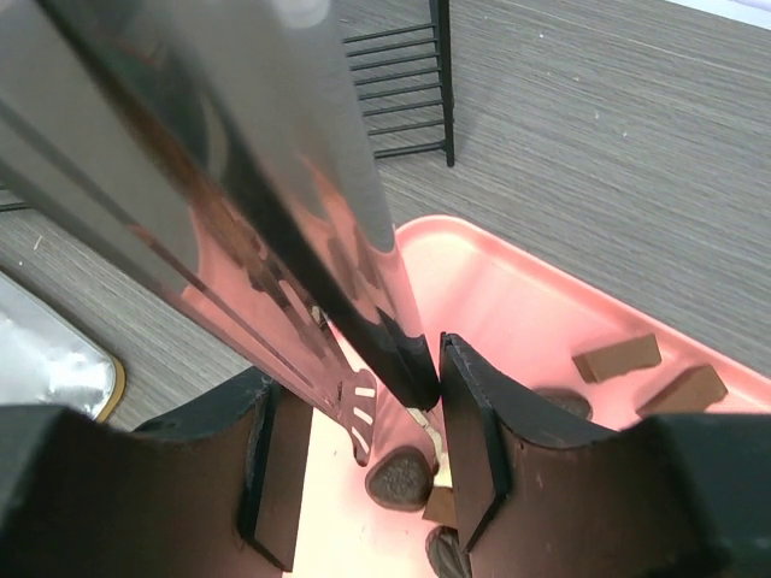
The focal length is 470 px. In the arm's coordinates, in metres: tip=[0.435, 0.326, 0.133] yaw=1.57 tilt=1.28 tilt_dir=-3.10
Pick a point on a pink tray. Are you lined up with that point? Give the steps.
Pink tray: pixel (528, 316)
Where the gripper would land, going straight down: (378, 345)
Error right in the picture ≈ 0.064 m
Error up in the picture ≈ 0.044 m
Picture right, in the arm's axes = (cos(yaw), sin(yaw)) = (cos(1.57), sin(1.57)) = (0.001, 1.000)
Picture up, in the arm's axes = (-sin(yaw), cos(yaw)) = (-1.000, 0.001)
Move = error right · picture right + error up · picture up = 0.064 · (0.001, 1.000) + 0.044 · (-1.000, 0.001) = (-0.044, 0.064) m
Target = tip + move = (0.435, 0.326) + (-0.044, 0.064) = (0.391, 0.390) m
Distance to move = √((-0.044)² + 0.064²) = 0.078 m
Lined up (within 0.02 m)? 0.078 ≥ 0.02, so no
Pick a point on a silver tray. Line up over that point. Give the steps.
Silver tray: pixel (52, 364)
Where the gripper would land, going straight down: (378, 345)
Error right in the picture ≈ -0.224 m
Error up in the picture ≈ 0.028 m (measured in the arm's xy plane; from this camera angle, the point appears below the landing spot)
Picture right, in the arm's axes = (cos(yaw), sin(yaw)) = (cos(1.57), sin(1.57)) = (0.001, 1.000)
Picture up, in the arm's axes = (-sin(yaw), cos(yaw)) = (-1.000, 0.001)
Move = error right · picture right + error up · picture up = -0.224 · (0.001, 1.000) + 0.028 · (-1.000, 0.001) = (-0.028, -0.224) m
Target = tip + move = (0.435, 0.326) + (-0.028, -0.224) = (0.407, 0.102) m
Distance to move = √((-0.028)² + (-0.224)²) = 0.226 m
Lined up to begin with (within 0.02 m)? 0.226 ≥ 0.02, so no
